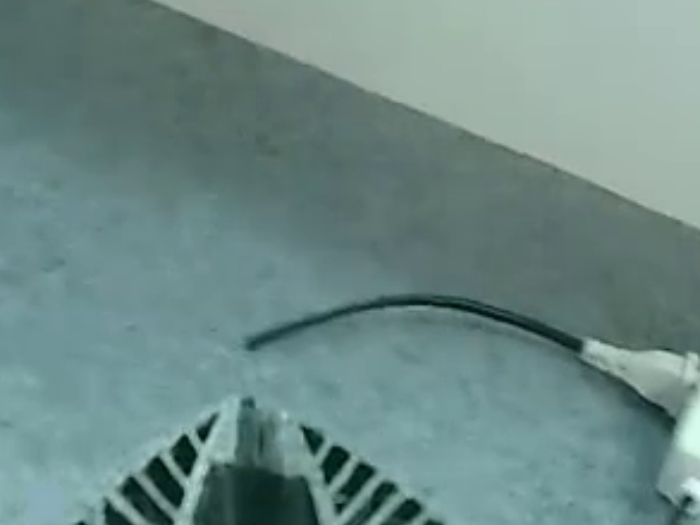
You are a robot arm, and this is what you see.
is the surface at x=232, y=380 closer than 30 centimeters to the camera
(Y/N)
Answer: N
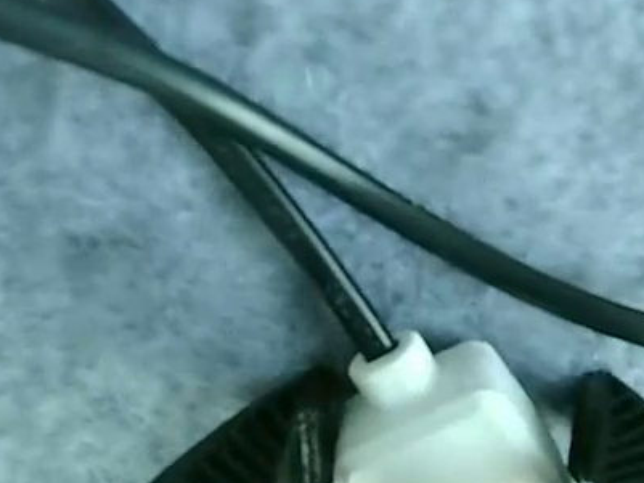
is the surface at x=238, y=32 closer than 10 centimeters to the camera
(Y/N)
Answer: Y
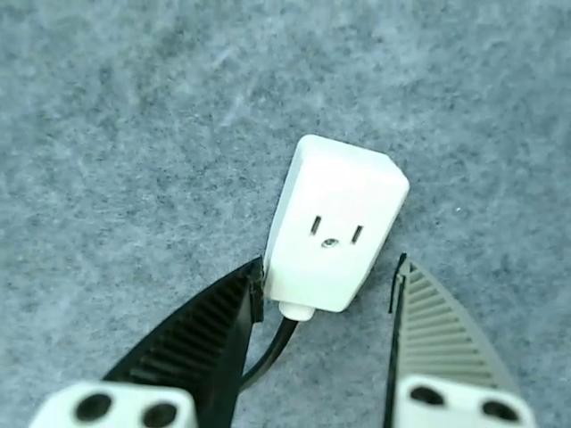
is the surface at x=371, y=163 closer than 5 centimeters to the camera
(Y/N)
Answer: N
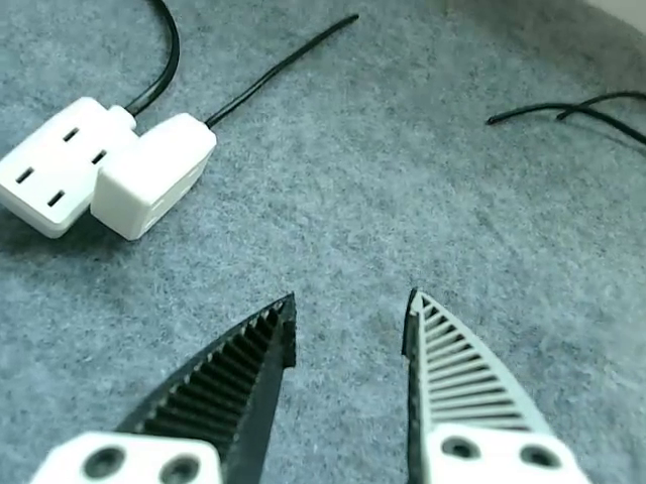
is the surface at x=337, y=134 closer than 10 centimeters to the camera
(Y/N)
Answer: N
